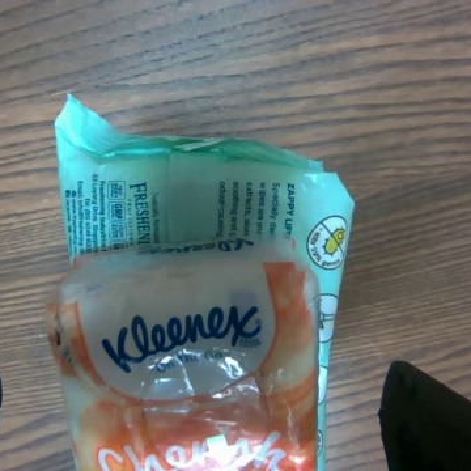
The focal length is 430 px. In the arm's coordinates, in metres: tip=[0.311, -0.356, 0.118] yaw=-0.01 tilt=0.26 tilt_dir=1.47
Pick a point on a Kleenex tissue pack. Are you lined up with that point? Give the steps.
Kleenex tissue pack: at (195, 329)
Going straight down, the gripper lands at: (179, 387)
Gap right in the image ≈ 0.003 m
Gap up in the image ≈ 0.019 m
Image right, in the arm's axes = (cos(yaw), sin(yaw)) = (cos(-0.01), sin(-0.01)) = (1.000, -0.010)
Image up, in the arm's axes = (-sin(yaw), cos(yaw)) = (0.010, 1.000)
Move = gap right · image right + gap up · image up = 0.003 · (1.000, -0.010) + 0.019 · (0.010, 1.000) = (0.003, 0.019) m
New position = tip + move = (0.311, -0.356) + (0.003, 0.019) = (0.314, -0.337) m
Distance to move = √(0.003² + 0.019²) = 0.019 m
Lined up (within 0.02 m)? 0.019 < 0.02, so yes
